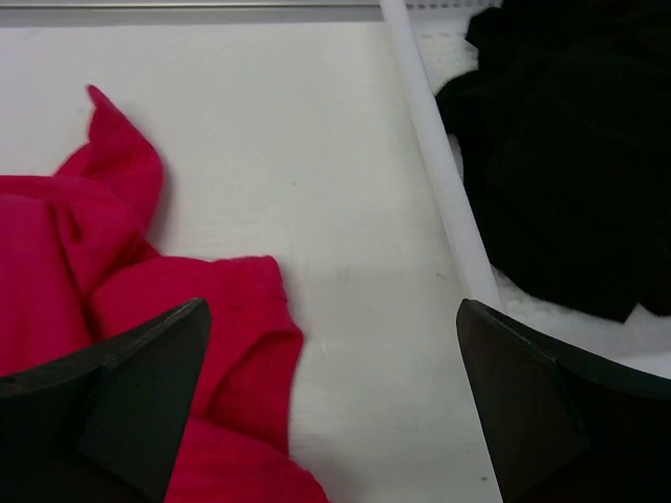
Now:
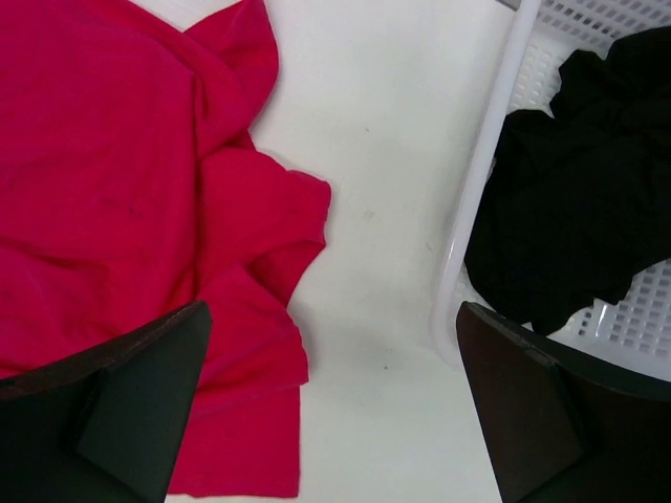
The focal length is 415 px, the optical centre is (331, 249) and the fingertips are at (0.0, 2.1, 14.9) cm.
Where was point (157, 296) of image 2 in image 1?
out of view
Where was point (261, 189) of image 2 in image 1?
[181, 297]
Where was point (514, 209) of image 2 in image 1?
[510, 164]
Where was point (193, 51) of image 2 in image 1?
[50, 186]
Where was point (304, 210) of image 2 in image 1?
[249, 298]
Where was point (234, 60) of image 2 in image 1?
[103, 175]
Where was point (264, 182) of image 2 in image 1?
[182, 288]
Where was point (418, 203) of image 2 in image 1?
[397, 231]
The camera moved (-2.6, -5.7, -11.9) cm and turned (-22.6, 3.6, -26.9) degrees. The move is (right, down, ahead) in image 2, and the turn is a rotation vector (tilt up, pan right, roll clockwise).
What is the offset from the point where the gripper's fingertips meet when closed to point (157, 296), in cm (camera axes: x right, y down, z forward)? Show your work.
Match in image 1: out of view, so can't triangulate
Depth by eye ≈ 32.2 cm
Right of the camera = (x - centre x) * depth / focal length = (157 - 331) * 32.2 / 415 = -13.5 cm
Down from the camera = (y - centre y) * depth / focal length = (296 - 249) * 32.2 / 415 = 3.6 cm
Offset = (right, down, depth) - fingertips = (-13.5, 3.6, 32.2) - (0.0, 2.1, 14.9) = (-13.5, 1.5, 17.3) cm
Between the fingers? no
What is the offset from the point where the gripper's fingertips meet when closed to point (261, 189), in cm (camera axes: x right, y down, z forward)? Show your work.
Match in image 1: (181, 297)
Lens distortion: small
With the camera's turn undone = (181, 297) rotated by (22.6, -3.6, 26.9) degrees = (174, 46)
Disparity in y = 46 - 189 = -143 px
Pixels from centre = 46 - 249 = -203 px
Depth = (focal length * move down - pixels from centre * move ahead) / disparity = (415 * (-5.7) - (-203) * (-11.9)) / (-143) = (-2365.5 - 2415.7) / (-143) = -4781.2 / (-143) = 33.4 cm
Right of the camera = (x - centre x) * depth / focal length = (261 - 331) * 33.4 / 415 = -5.6 cm
Down from the camera = (y - centre y) * depth / focal length = (189 - 249) * 33.4 / 415 = -4.8 cm
Offset = (right, down, depth) - fingertips = (-5.6, -4.8, 33.4) - (0.0, 2.1, 14.9) = (-5.6, -6.9, 18.5) cm
Between the fingers? no
